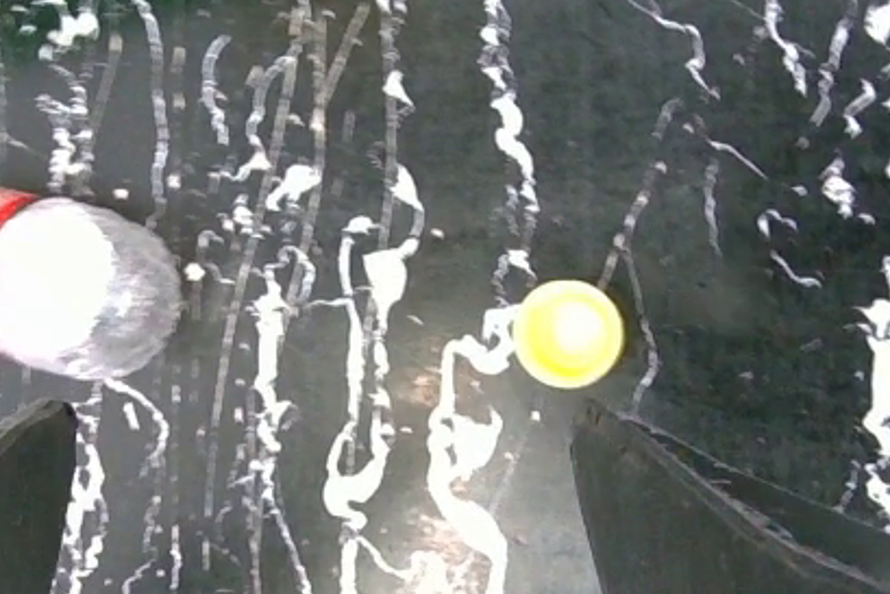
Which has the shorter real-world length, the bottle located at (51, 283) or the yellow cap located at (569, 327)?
yellow cap

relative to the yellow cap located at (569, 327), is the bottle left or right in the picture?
left

